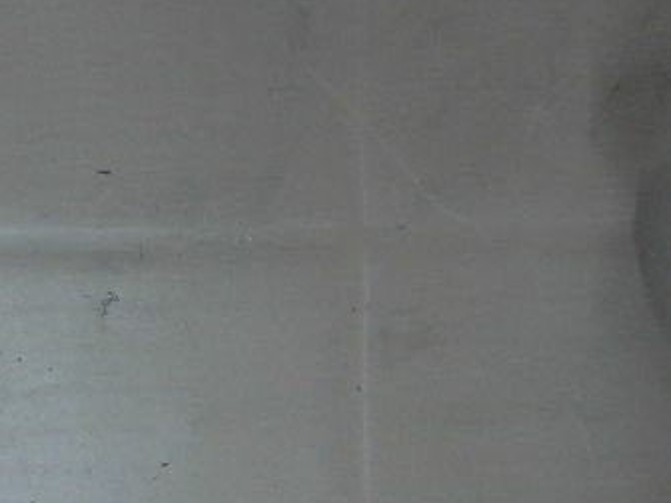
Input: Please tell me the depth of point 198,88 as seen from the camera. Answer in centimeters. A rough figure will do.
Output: 43 centimeters
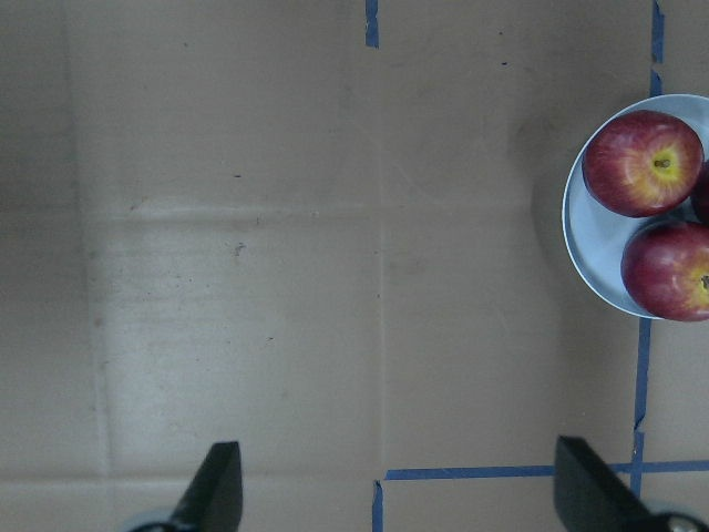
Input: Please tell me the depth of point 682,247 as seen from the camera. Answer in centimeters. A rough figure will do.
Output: 38 centimeters
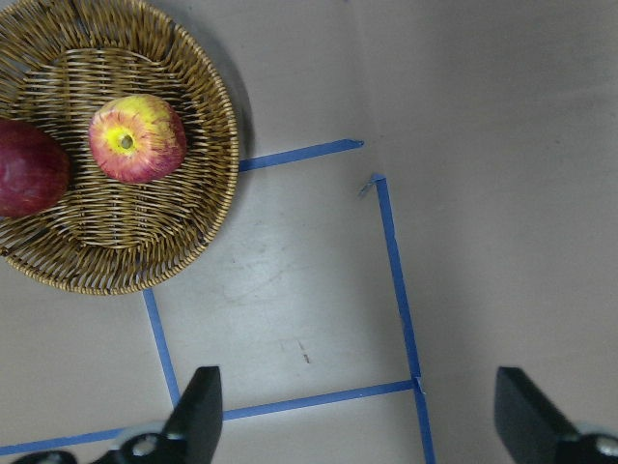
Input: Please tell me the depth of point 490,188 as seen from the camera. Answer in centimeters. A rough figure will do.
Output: 40 centimeters
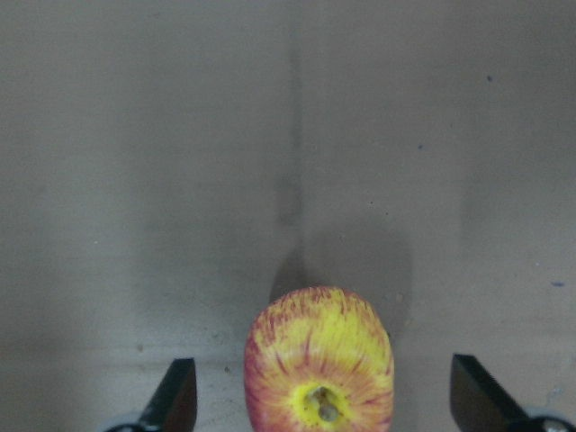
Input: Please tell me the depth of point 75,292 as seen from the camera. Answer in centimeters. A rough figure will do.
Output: 21 centimeters
